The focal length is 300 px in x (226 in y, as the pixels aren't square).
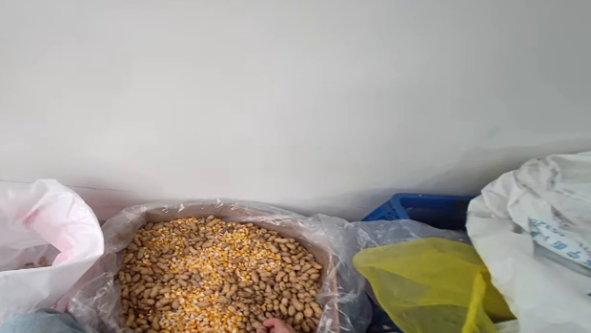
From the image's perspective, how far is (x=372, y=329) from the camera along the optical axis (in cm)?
69.6

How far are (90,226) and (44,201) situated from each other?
0.17 metres

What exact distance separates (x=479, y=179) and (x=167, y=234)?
2.057ft

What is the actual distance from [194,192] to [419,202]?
1.515ft

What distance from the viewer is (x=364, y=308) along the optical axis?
614mm

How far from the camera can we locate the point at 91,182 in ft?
1.88

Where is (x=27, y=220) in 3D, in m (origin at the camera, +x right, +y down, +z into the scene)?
(-0.587, 0.158, 0.508)

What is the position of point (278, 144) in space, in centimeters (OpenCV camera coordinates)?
(-3.8, -5.6, 65.5)

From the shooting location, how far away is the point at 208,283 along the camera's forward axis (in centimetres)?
54.9

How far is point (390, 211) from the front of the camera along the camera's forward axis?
71.9cm

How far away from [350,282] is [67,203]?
583mm

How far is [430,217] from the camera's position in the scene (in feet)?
2.67

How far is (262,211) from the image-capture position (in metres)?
0.73

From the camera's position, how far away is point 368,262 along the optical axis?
603 millimetres

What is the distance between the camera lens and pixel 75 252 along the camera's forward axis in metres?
0.44

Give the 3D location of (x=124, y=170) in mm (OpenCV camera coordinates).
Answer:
(-355, 5, 583)
